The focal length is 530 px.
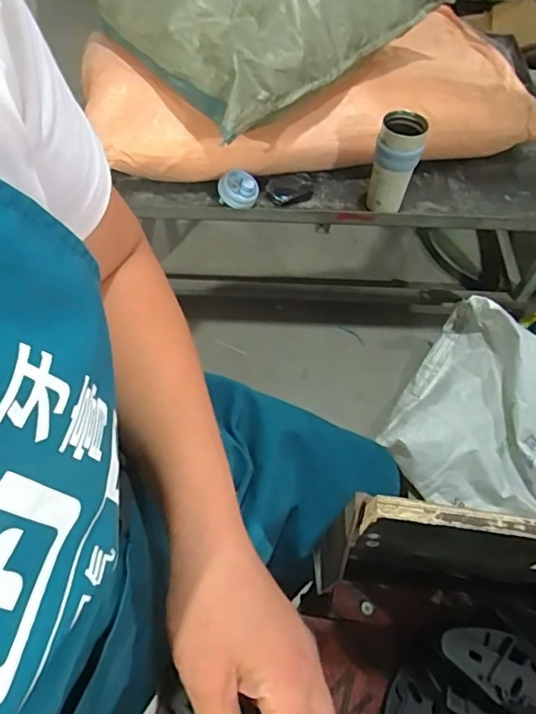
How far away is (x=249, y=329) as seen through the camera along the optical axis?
1422mm

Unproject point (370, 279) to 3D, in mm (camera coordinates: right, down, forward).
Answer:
(285, -221, 1488)

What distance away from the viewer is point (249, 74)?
0.921 m

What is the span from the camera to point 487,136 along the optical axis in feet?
3.636

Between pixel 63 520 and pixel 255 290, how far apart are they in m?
1.182

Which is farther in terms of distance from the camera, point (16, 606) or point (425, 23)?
point (425, 23)

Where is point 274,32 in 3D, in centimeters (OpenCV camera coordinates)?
(1.3, -59.6, 93.8)

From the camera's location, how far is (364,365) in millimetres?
1377

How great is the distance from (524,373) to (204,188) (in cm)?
79.5

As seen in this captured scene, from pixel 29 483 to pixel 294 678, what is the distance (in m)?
0.157

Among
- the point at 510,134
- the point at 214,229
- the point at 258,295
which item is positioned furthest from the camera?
the point at 214,229

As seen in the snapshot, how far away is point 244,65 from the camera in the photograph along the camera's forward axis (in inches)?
36.23

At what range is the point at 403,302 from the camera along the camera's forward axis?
133.7cm

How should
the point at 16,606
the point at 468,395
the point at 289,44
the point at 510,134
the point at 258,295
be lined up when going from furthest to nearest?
1. the point at 258,295
2. the point at 468,395
3. the point at 510,134
4. the point at 289,44
5. the point at 16,606

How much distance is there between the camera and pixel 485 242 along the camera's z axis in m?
1.389

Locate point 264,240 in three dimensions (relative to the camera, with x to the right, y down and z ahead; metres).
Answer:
(-0.010, -0.343, 1.529)

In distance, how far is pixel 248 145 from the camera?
3.501 feet

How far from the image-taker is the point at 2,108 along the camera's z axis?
16.2cm

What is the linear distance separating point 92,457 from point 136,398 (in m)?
0.100

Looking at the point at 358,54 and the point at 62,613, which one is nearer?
the point at 62,613

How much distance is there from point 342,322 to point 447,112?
0.558 meters

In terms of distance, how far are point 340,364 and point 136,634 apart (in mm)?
1118

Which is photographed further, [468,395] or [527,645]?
[468,395]
